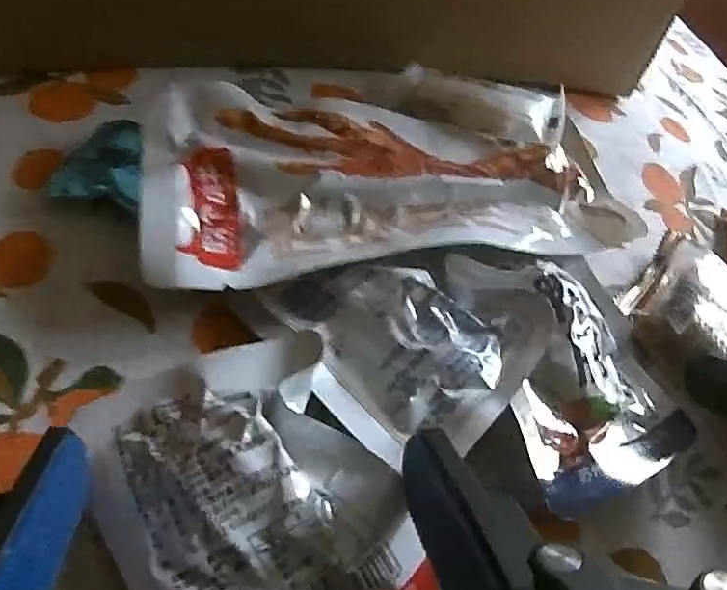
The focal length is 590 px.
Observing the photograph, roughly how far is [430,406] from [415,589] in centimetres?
4.3

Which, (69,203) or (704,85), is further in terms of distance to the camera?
(704,85)

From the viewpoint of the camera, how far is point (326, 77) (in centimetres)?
22.6

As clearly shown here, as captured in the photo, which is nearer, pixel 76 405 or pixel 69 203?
pixel 76 405

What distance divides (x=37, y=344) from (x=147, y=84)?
0.11 meters

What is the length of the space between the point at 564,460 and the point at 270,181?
107 mm

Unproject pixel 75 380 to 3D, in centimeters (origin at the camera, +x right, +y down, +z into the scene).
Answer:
(-7.0, 2.2, 13.3)

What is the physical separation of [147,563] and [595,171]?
0.22m

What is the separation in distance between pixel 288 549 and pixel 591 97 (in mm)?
260

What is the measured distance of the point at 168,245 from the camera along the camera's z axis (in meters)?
0.14

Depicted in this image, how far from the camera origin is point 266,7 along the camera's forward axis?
19.5 cm

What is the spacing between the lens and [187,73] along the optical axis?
20.8cm

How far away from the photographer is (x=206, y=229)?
147 mm

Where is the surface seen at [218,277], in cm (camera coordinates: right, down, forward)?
(-3.5, -0.4, 14.1)

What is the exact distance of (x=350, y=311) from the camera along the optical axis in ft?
0.49

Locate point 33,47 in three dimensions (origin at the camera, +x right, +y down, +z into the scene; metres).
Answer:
(-0.118, -0.093, 0.180)

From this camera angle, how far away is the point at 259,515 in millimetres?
108

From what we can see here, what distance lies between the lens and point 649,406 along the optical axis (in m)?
0.16

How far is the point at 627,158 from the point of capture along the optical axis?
0.25 meters

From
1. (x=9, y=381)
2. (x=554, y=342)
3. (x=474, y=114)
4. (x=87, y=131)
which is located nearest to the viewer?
(x=9, y=381)

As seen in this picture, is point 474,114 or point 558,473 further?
point 474,114

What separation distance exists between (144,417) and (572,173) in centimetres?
16.8

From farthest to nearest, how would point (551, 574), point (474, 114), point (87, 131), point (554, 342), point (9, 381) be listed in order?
1. point (474, 114)
2. point (87, 131)
3. point (554, 342)
4. point (9, 381)
5. point (551, 574)
